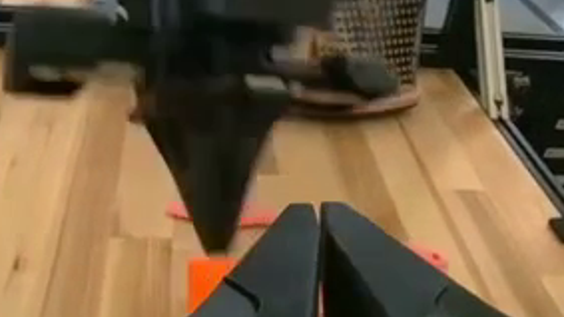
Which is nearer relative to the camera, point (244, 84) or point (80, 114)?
point (244, 84)

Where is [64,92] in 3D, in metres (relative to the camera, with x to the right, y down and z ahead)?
(-0.103, -0.031, 0.302)

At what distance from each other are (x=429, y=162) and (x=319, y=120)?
11.2 centimetres

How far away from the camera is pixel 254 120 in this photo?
298 millimetres

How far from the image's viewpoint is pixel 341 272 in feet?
0.280

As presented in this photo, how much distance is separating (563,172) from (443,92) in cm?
25.4

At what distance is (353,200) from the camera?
0.533 metres

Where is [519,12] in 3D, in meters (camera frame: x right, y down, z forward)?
(1.237, -0.763, 3.366)

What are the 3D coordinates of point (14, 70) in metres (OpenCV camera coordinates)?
(-0.106, -0.035, 0.250)

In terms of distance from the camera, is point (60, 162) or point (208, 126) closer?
point (208, 126)

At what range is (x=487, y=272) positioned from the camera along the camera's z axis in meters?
0.481

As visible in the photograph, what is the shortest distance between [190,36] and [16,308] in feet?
0.748

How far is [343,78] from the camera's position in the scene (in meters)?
0.330

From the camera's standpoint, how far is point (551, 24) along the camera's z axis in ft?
10.746

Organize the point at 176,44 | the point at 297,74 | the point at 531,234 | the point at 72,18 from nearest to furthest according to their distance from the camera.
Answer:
1. the point at 72,18
2. the point at 176,44
3. the point at 297,74
4. the point at 531,234

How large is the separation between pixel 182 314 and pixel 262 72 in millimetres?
190

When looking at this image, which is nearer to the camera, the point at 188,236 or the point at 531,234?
the point at 188,236

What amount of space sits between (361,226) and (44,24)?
19.7 centimetres

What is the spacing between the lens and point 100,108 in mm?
607

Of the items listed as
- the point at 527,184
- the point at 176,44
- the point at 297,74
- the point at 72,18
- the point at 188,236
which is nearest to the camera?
the point at 72,18

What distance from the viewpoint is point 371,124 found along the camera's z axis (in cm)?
63.9

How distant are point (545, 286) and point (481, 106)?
0.264 meters

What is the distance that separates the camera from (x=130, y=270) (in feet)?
1.443
